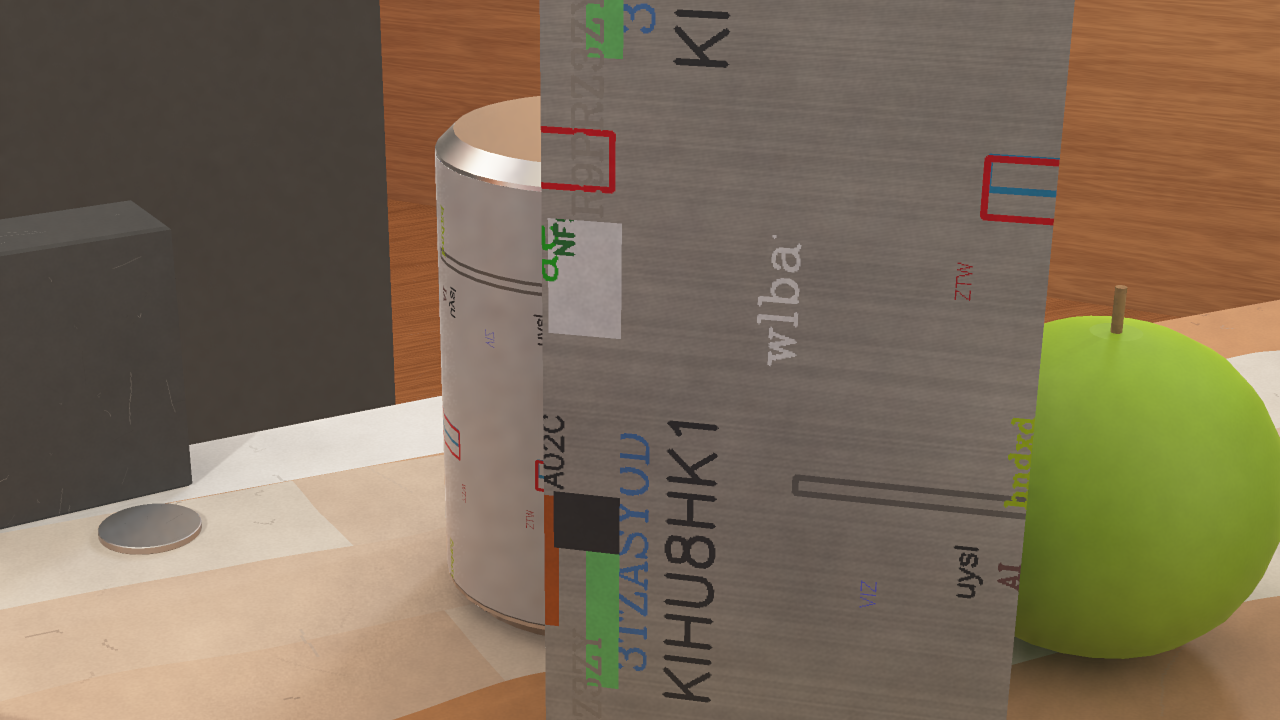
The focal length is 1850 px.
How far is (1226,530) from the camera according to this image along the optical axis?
37.6cm

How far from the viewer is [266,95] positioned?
833mm

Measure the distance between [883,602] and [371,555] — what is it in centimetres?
15.8

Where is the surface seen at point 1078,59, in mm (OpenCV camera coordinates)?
(691, -473, 2914)

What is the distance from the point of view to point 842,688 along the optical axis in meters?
0.349

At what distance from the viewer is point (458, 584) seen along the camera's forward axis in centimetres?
42.8

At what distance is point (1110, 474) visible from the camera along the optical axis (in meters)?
0.372

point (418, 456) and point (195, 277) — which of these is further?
point (195, 277)

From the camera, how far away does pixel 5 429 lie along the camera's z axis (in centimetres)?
45.7

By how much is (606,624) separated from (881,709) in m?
0.054

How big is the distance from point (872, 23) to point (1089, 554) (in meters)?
0.129

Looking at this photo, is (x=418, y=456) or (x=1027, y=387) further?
(x=418, y=456)

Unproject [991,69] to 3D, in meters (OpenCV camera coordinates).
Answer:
(0.057, -0.047, 0.302)

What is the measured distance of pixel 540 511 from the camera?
0.401 meters

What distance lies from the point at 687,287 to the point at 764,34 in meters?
0.047

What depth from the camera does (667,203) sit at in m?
0.322

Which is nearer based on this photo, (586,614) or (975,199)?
(975,199)
